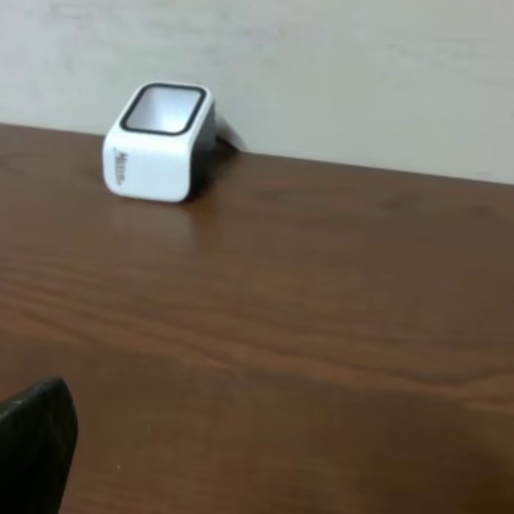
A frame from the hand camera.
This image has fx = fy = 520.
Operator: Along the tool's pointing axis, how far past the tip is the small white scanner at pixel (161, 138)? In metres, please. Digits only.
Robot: 0.399
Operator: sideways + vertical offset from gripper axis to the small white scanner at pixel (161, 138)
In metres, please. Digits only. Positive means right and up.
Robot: [-0.155, -0.054]
